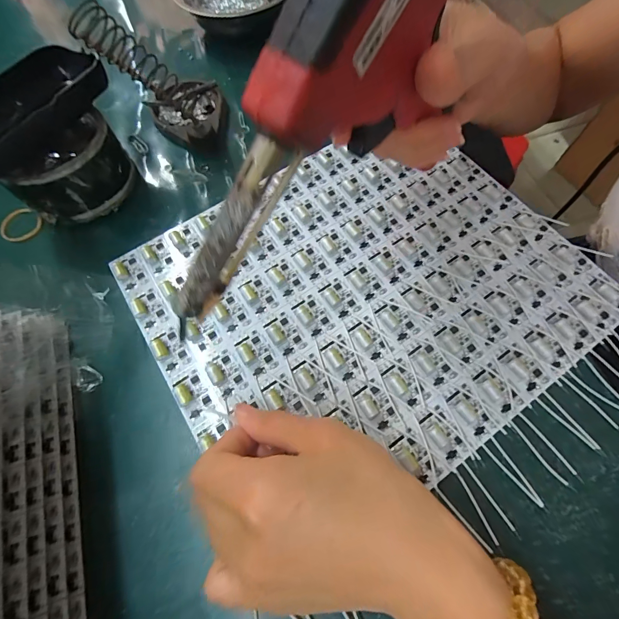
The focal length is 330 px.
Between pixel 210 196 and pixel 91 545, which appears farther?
pixel 210 196

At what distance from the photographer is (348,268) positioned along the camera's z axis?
23.6 cm

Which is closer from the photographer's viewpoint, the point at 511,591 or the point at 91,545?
the point at 511,591

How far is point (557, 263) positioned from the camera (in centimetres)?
23.1

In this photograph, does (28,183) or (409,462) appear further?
(28,183)

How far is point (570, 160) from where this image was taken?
0.97 m

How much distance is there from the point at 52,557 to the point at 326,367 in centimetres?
17.1

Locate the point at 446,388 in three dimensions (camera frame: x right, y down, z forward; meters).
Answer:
(0.086, 0.049, 0.206)

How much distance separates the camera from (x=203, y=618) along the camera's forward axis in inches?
6.98

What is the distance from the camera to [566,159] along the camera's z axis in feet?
3.20

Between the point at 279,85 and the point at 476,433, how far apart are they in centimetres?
20.5

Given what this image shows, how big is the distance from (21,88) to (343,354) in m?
0.29

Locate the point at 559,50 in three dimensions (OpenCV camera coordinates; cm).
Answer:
(21.2, -21.9, 26.2)

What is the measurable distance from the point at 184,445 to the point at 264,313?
9.4 cm

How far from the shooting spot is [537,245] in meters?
0.24

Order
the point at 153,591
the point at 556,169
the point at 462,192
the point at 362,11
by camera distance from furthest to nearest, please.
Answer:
the point at 556,169
the point at 462,192
the point at 153,591
the point at 362,11

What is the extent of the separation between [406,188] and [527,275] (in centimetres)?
11.1

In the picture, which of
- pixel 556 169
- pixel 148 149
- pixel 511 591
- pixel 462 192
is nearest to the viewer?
pixel 511 591

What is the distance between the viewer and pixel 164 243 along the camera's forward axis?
9.82 inches

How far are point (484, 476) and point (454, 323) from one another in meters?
0.09

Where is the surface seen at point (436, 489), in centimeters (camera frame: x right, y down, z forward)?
(7.1, 10.0, 18.7)

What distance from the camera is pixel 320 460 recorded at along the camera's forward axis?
0.469ft

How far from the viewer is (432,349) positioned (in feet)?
0.70
